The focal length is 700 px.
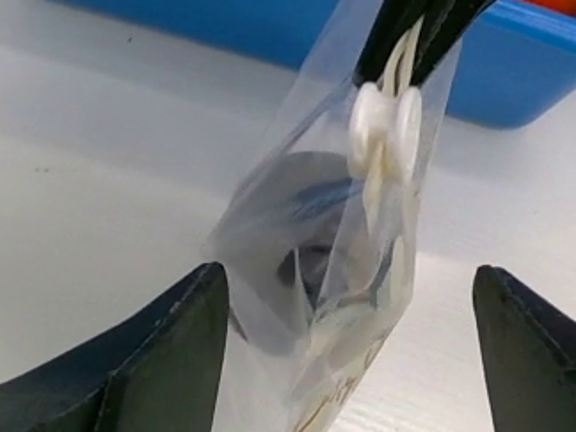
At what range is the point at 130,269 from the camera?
36.4 centimetres

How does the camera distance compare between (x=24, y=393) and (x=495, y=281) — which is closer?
(x=24, y=393)

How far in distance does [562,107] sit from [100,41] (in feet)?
0.97

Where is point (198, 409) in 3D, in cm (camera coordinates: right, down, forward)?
(-1.5, 3.4, 12.4)

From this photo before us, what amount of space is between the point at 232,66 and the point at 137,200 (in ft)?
0.34

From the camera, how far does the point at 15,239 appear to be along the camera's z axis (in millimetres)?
364

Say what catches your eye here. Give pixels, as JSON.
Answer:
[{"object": "dark round food", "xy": [297, 248]}, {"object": "zip-top bag", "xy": [335, 368]}]

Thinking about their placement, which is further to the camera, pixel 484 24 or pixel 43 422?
pixel 484 24

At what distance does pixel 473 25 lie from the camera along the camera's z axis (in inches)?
13.12

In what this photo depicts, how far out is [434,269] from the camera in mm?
385

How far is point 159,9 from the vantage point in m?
0.40

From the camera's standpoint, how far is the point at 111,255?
0.37 meters

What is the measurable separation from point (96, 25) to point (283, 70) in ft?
0.37

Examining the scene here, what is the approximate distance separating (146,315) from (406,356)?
26.3 cm

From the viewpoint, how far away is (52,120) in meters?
0.39

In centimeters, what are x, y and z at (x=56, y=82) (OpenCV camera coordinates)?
(-13.0, -7.5, 40.4)

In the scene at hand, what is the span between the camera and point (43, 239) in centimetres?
36.6

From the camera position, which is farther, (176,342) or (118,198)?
(118,198)
